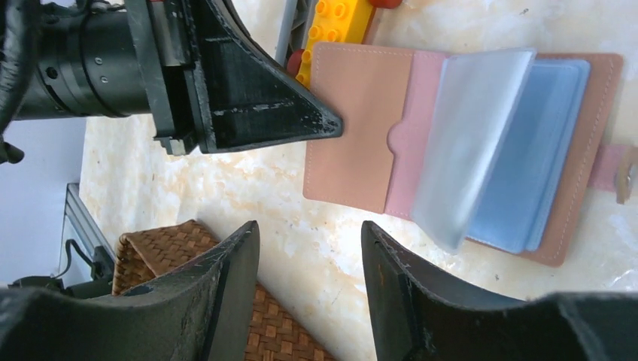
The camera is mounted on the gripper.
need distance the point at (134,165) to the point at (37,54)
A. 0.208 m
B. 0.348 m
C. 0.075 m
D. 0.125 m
B. 0.348 m
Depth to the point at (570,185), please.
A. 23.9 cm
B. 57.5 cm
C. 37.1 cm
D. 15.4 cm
D. 15.4 cm
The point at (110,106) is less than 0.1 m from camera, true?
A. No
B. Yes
A. No
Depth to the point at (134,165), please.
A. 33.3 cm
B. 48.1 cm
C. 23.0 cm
B. 48.1 cm
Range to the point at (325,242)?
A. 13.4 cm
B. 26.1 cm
B. 26.1 cm
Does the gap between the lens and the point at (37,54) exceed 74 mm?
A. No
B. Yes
B. Yes
